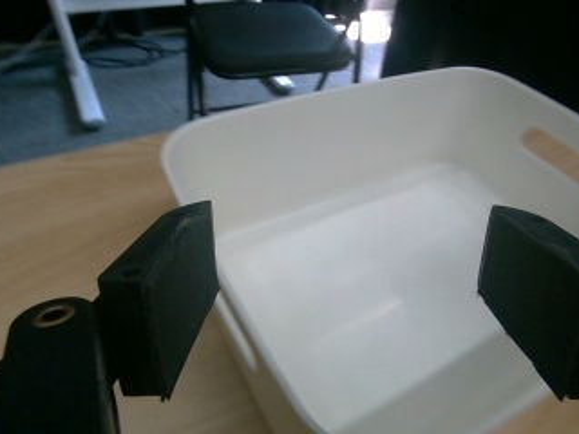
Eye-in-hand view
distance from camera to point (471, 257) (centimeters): 29.0
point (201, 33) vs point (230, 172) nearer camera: point (230, 172)
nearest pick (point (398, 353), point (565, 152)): point (398, 353)
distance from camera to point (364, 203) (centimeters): 32.3
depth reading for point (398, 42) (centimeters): 145.6
